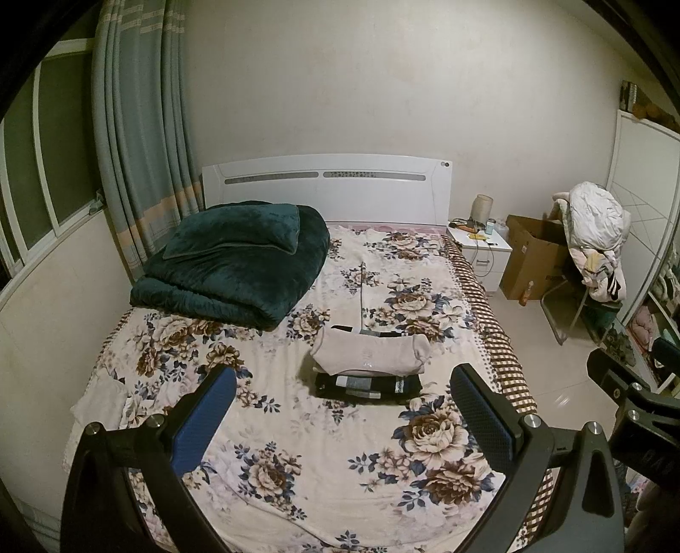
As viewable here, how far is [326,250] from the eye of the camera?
1.364 m

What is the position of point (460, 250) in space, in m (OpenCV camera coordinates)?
(0.761, -0.241, 1.532)

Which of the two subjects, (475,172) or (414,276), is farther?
(475,172)

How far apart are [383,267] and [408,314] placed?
34.3cm

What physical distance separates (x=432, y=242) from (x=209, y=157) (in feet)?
5.357

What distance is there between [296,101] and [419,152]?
0.860 m

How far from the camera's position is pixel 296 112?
135.5 cm

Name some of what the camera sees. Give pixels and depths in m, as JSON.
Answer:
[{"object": "pale folded garment", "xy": [367, 355], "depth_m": 0.715}, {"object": "bed", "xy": [297, 468], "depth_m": 0.551}]

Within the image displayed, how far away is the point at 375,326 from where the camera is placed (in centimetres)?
96.1

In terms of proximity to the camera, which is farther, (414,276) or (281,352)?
(414,276)

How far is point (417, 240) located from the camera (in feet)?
4.933

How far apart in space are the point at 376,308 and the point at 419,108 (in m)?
1.299

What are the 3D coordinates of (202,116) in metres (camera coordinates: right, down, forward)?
(-0.962, -1.187, 1.320)

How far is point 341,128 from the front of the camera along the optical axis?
142.7 centimetres

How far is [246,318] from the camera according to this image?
0.922 meters

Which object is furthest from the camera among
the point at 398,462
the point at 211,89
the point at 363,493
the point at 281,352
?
the point at 211,89

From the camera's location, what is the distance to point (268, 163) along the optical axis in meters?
1.559

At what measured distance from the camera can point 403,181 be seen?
159.4 centimetres
